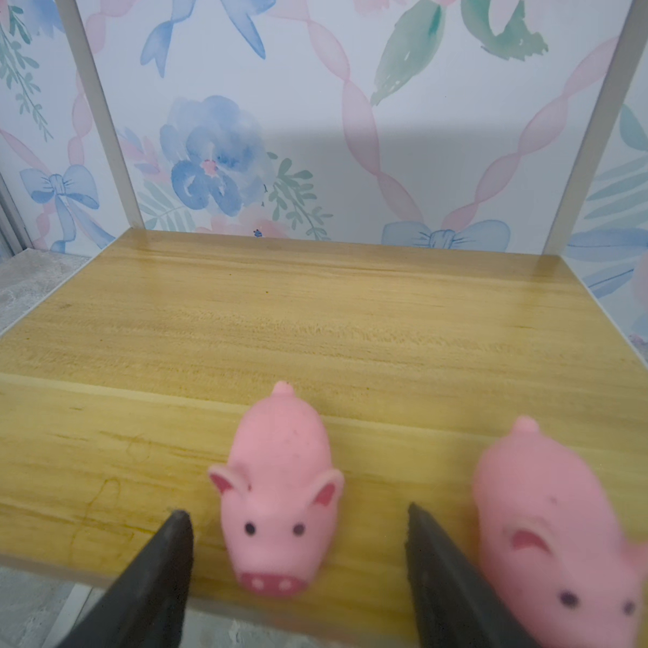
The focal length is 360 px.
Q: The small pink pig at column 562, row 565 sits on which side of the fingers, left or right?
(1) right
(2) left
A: 1
